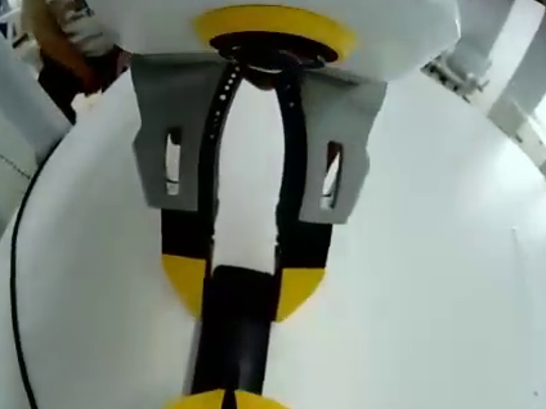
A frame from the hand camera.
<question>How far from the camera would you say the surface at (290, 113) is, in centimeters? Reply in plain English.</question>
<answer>Along the camera's viewing axis, the surface at (290, 113) is 9.6 cm out.</answer>
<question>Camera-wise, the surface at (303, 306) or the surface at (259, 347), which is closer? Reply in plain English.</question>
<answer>Of the surface at (303, 306) and the surface at (259, 347), the one in front from the camera's view is the surface at (259, 347).</answer>
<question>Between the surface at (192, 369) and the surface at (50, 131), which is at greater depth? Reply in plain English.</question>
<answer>Of the surface at (192, 369) and the surface at (50, 131), the camera is farther from the surface at (50, 131).</answer>
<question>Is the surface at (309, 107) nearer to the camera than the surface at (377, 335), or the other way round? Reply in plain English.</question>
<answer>Between the surface at (377, 335) and the surface at (309, 107), the one that comes first in depth is the surface at (309, 107).</answer>
